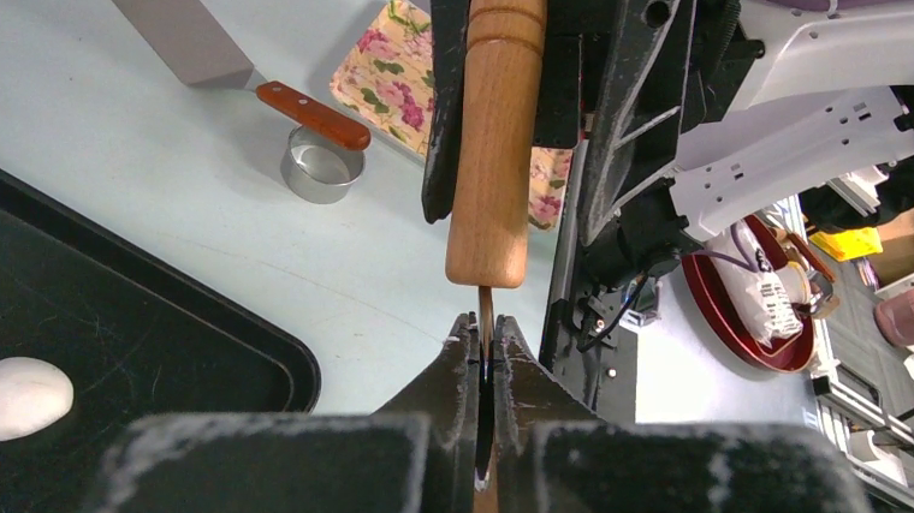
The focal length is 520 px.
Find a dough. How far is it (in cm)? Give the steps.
Position in the image: (21, 397)
Edges: (28, 357), (28, 435)
Apparent span = 435 - 357 = 78 px
True span ≈ 4.4 cm
Distance from the camera = focal length · true span / apparent span = 520 · 4.4 / 78 = 29.3 cm
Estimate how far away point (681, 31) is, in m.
0.19
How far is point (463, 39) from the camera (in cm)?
19.2
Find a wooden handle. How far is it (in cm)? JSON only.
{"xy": [497, 129], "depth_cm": 17.5}
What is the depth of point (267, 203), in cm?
44.8
